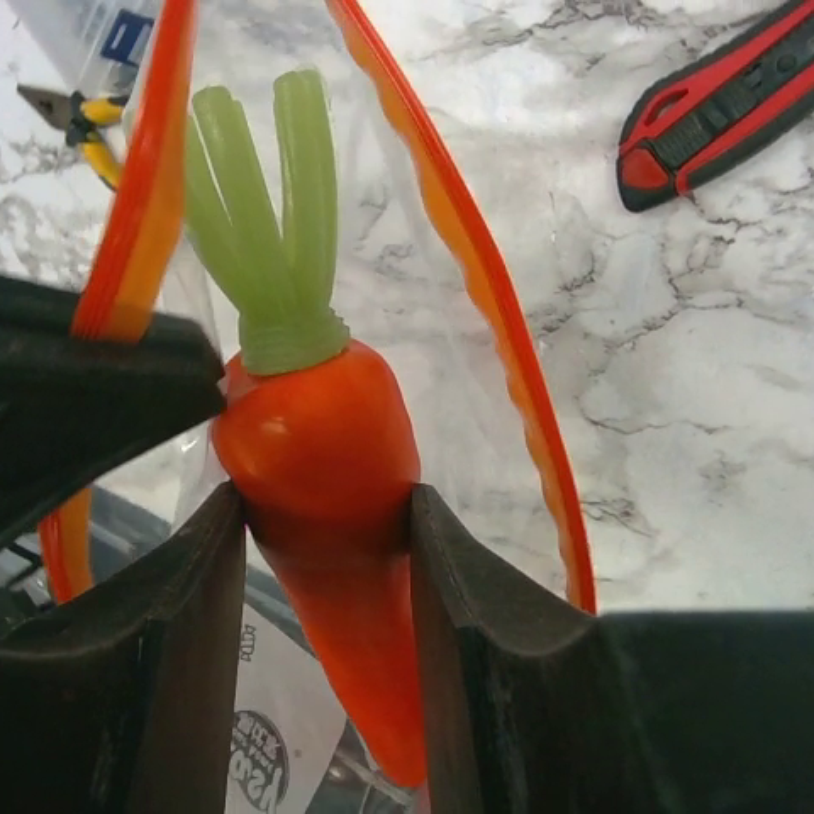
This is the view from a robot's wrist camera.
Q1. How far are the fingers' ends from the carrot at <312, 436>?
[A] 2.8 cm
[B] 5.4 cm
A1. A

